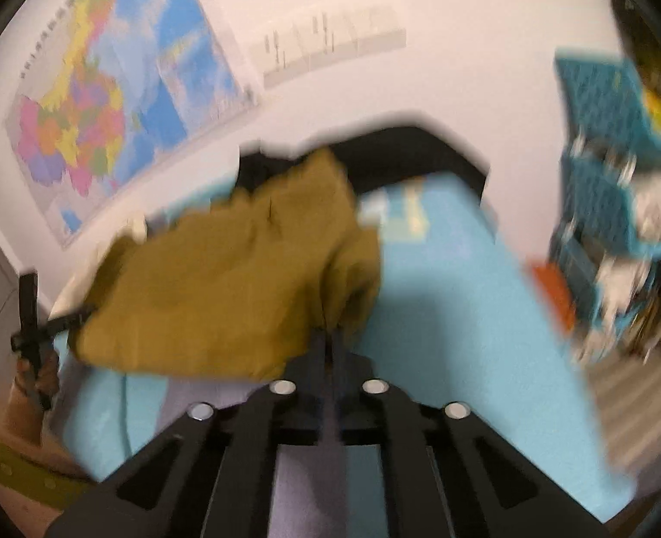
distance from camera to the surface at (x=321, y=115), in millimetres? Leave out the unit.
413
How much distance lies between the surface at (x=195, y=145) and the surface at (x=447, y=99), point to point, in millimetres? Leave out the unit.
484
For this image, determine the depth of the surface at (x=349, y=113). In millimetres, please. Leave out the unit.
408
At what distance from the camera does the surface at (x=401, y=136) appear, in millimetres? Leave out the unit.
359
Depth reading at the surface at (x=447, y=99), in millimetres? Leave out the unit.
373
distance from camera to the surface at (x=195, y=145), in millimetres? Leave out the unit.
441
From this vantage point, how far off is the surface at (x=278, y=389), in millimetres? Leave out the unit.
74
